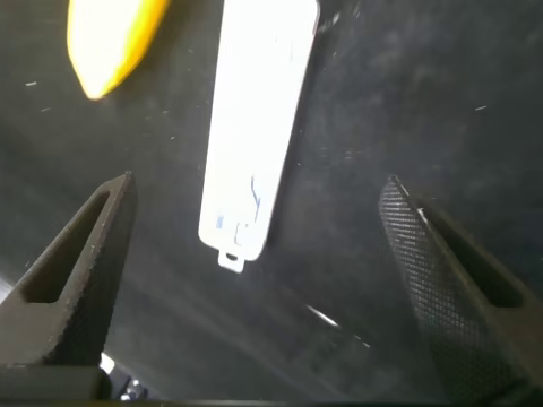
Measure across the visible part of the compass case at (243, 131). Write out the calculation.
Real size ~ 3.9 cm
Opposite edges: (210, 128), (290, 137)
Size in pixels = sqrt((290 - 210)**2 + (137 - 128)**2) = 81 px
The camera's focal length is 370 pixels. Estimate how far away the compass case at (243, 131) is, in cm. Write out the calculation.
Depth = focal length * real size / size in pixels = 370 * 3.9 / 81 = 17.8 cm
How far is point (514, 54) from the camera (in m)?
0.122
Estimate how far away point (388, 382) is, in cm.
20.6
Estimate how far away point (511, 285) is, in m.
0.083
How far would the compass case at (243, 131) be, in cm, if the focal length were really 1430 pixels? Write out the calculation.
Depth = focal length * real size / size in pixels = 1430 * 3.9 / 81 = 68.9 cm
